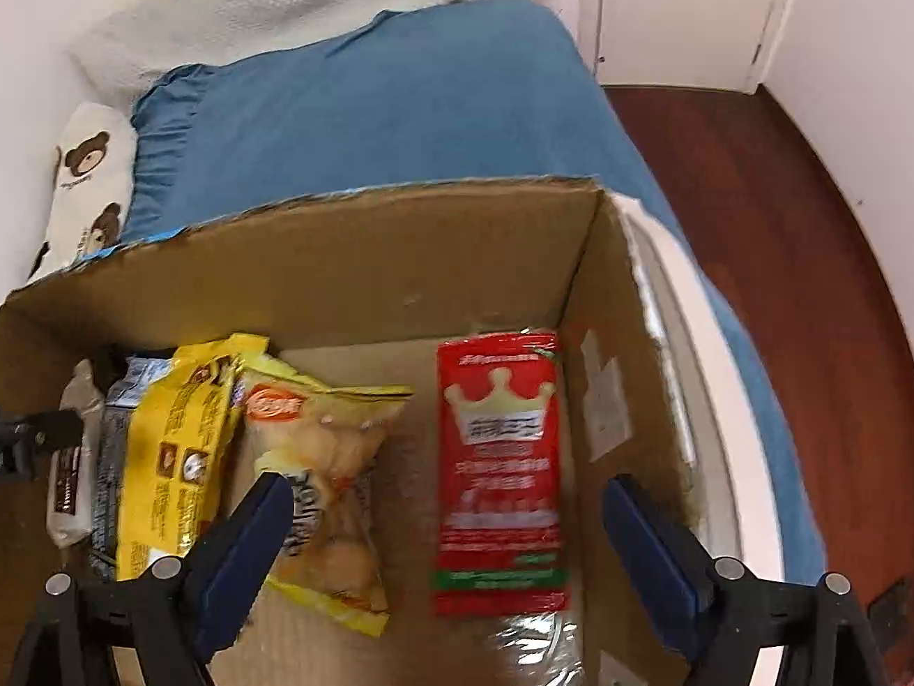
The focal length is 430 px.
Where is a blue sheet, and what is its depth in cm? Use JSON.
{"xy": [485, 86], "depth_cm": 76.2}
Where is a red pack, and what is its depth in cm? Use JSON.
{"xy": [497, 382], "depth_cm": 20.4}
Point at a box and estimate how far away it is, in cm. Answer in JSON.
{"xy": [353, 285], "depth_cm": 17.6}
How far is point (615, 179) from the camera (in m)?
0.647
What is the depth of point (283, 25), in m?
0.901
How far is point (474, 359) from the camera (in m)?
0.210
